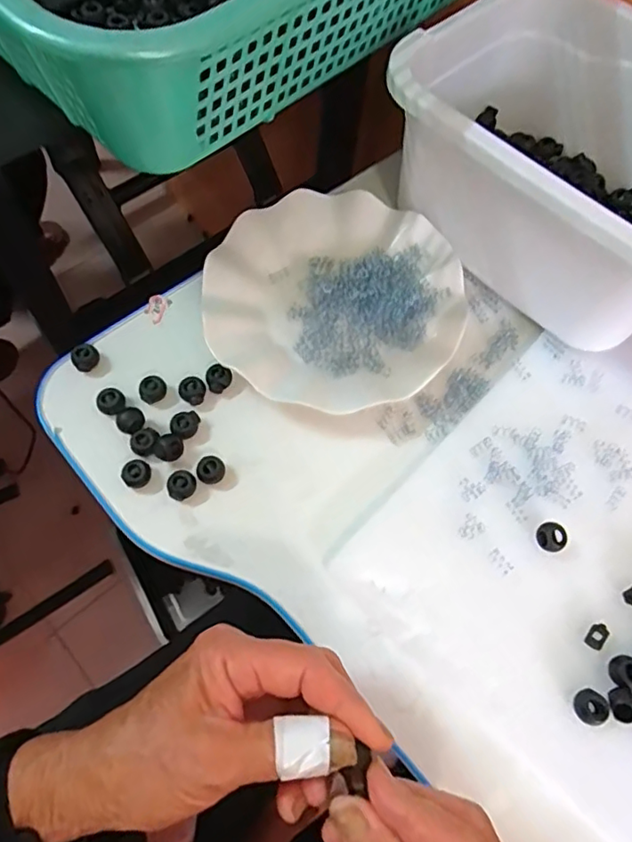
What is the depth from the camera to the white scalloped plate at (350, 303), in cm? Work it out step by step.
Opposite edges: (202, 301), (466, 301)
Actual size parallel to the image plane: about 19.2 cm
Apparent size = 466 - 202 = 264 px
Focal length: about 560 px
Depth = focal length * actual size / apparent size = 560 * 19.2 / 264 = 40.7 cm
